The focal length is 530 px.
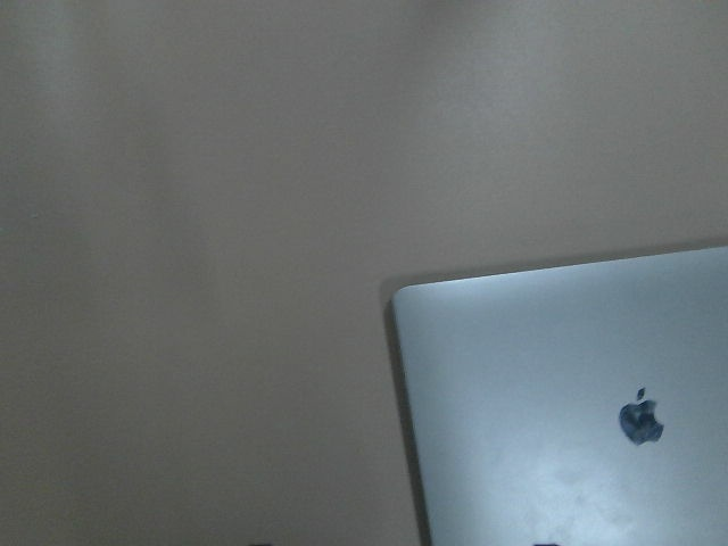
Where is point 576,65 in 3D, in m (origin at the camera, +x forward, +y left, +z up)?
(0.398, -0.159, 0.159)

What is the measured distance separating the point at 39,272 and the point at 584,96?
1.320ft

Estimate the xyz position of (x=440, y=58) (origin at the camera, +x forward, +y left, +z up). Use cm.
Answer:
(38.8, -5.6, 16.0)

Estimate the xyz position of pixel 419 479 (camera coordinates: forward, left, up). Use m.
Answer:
(0.352, -0.036, -0.135)

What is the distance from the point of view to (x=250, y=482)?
1.124ft

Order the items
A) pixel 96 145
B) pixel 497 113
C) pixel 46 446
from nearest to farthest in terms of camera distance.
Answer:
1. pixel 46 446
2. pixel 96 145
3. pixel 497 113

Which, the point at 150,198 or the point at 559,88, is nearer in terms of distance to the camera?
the point at 150,198

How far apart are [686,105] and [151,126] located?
0.395m

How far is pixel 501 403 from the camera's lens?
35.5 centimetres

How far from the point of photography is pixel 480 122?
1.264ft

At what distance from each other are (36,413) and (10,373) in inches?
1.20

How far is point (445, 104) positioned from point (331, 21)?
0.334 ft

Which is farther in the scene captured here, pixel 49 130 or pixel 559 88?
pixel 559 88

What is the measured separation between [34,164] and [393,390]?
0.927 feet

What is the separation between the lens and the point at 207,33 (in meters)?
0.372

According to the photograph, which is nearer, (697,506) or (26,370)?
(26,370)

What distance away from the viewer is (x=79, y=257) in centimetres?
34.7

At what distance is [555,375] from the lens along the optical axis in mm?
360

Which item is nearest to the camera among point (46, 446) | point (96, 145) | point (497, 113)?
point (46, 446)

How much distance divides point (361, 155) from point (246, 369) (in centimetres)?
16.7

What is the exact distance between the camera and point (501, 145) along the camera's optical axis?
385mm

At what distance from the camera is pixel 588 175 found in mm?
389

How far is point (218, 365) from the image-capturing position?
348mm
